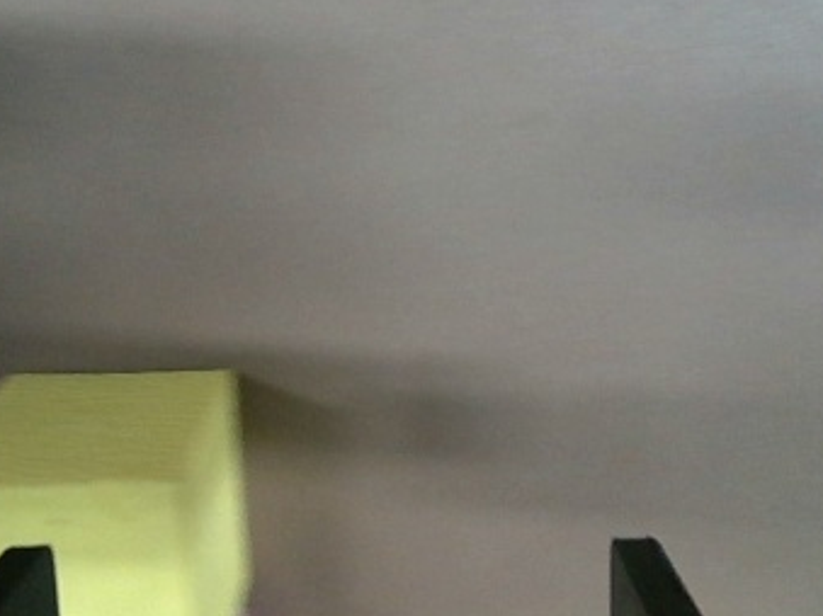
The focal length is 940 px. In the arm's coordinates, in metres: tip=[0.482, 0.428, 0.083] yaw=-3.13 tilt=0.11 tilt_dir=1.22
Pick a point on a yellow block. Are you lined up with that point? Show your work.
Yellow block: pixel (115, 469)
Spot straight below the gripper: (367, 365)
Error right in the image ≈ -0.050 m
Error up in the image ≈ 0.000 m
Image right, in the arm's axes = (cos(yaw), sin(yaw)) = (cos(-3.13), sin(-3.13)) = (-1.000, -0.012)
Image up, in the arm's axes = (-sin(yaw), cos(yaw)) = (0.012, -1.000)
Move = error right · image right + error up · image up = -0.050 · (-1.000, -0.012) + 0.000 · (0.012, -1.000) = (0.050, 0.001) m
New position = tip + move = (0.482, 0.428) + (0.050, 0.001) = (0.532, 0.429) m
Distance to move = √(0.050² + 0.001²) = 0.050 m
Lined up (within 0.02 m)? 0.050 ≥ 0.02, so no
